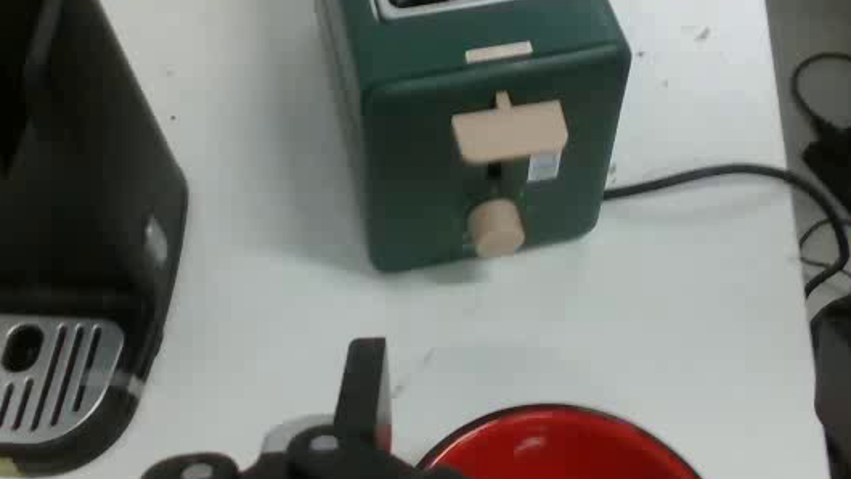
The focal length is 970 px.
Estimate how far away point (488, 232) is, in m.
0.509
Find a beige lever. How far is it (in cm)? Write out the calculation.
Pixel: (509, 132)
Edges: (455, 134), (563, 116)
Apparent size = √((563 − 455)² + (134 − 116)²) = 109 px
Real size ≈ 4.9 cm
Distance = focal length × real size ÷ apparent size = 970 × 4.9 ÷ 109 = 43.6 cm
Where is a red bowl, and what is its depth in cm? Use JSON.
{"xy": [556, 460], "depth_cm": 48.6}
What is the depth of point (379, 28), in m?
0.443
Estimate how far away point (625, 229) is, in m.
0.580
